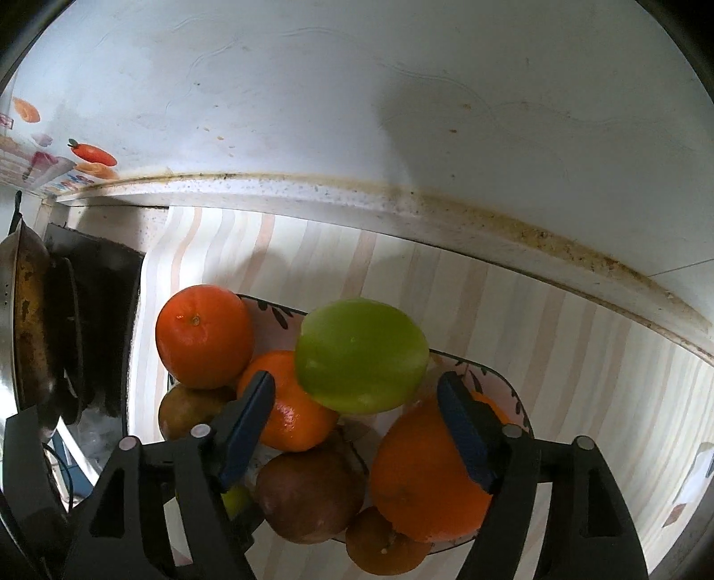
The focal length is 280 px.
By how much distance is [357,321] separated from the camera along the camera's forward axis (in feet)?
0.39

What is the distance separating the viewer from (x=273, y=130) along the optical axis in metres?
0.11

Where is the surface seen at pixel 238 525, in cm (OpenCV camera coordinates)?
(-6.9, 13.0, 11.1)

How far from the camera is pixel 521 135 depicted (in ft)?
0.22

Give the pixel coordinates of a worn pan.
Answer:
[31, 321]

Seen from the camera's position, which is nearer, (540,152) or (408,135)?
(540,152)

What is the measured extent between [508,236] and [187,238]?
10.31 inches

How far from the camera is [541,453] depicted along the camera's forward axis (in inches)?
2.48

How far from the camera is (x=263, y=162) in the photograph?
0.14 metres

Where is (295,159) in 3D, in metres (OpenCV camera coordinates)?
(-0.033, -0.079, 0.135)

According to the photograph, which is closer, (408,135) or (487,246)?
(408,135)

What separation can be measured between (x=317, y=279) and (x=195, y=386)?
0.11 metres

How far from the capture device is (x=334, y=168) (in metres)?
0.14

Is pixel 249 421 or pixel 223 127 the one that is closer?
pixel 249 421

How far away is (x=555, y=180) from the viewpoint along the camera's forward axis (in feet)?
0.26

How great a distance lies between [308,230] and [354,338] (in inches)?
4.51

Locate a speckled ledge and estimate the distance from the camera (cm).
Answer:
[402, 200], 14.4 cm

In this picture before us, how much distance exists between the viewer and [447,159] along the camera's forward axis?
9.9 cm

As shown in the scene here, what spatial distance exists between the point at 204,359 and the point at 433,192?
153mm
